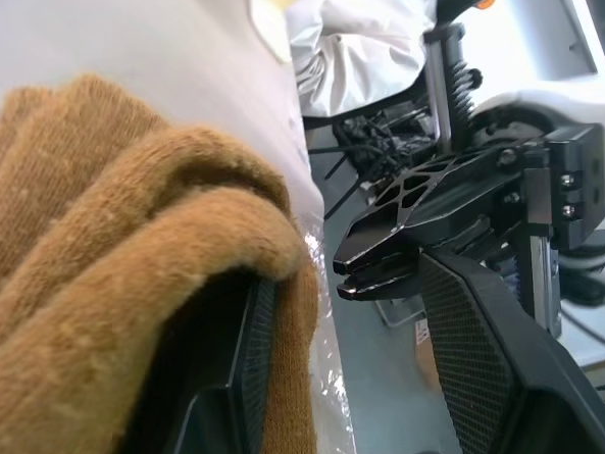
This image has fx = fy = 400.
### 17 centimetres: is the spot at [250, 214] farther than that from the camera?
no

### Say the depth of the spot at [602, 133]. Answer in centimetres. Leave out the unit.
12.1

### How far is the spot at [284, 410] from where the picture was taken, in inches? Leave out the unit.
3.3

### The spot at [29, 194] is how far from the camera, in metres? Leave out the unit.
0.061

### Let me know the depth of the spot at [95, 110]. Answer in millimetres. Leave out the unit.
71

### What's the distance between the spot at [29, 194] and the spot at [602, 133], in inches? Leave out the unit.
5.9

